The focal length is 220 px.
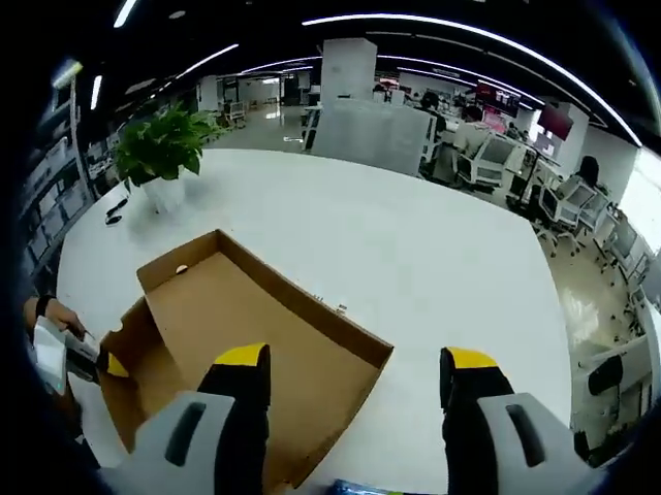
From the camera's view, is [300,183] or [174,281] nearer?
[174,281]

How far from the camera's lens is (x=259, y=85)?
431.2cm

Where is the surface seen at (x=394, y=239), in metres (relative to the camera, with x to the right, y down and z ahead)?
(0.103, -0.025, 0.455)

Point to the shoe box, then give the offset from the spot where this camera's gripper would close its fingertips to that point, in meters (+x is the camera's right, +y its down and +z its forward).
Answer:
[243,331], offset (-0.125, 0.033, 0.083)

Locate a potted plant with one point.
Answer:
[159, 151]

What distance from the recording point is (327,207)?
21.04 inches

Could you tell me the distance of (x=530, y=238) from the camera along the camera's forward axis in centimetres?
50.2

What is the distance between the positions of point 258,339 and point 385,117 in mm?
837

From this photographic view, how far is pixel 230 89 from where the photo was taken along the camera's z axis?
431.7 centimetres

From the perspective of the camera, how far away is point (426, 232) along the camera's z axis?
0.481 metres

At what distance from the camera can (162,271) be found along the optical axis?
8.98 inches

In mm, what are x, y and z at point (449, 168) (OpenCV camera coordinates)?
(1196, -954, 2170)

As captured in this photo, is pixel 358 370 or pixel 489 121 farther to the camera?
pixel 489 121

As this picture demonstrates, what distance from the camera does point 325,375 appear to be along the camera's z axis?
191mm

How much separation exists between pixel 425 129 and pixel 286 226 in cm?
62.3

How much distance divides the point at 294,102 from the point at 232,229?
582.7cm

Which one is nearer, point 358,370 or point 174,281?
point 358,370

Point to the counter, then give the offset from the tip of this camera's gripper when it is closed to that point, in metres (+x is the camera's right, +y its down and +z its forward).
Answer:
(413,248), offset (0.130, -0.062, 0.311)

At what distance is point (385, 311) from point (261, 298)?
7.33 inches

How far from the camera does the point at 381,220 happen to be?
50.7cm
